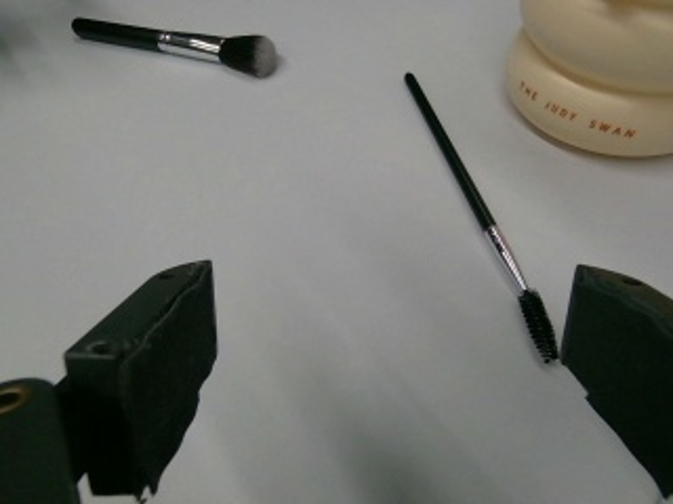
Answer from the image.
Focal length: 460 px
Q1. Compute the depth of the point at (503, 38) in camera coordinates. [cm] Answer in JSON.
A1. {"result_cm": 26.3}

Q2. i need the depth for the point at (173, 49)
[cm] Answer in JSON.
A2. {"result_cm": 28.5}

Q3. The point at (165, 435) and the point at (297, 196): which one is nearer to the camera? Answer in JSON.
A3. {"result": "point at (165, 435)"}

Q4. What's the distance from my viewpoint to the point at (415, 253) (cm)? Answer in JSON.
A4. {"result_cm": 17.8}

Q5. Compared with the point at (209, 225), is the point at (47, 108) farther from the camera? Answer in JSON.
A5. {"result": true}

Q6. Work out how far the point at (209, 225) is from the point at (165, 435). [cm] Answer in JSON.
A6. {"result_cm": 13.6}

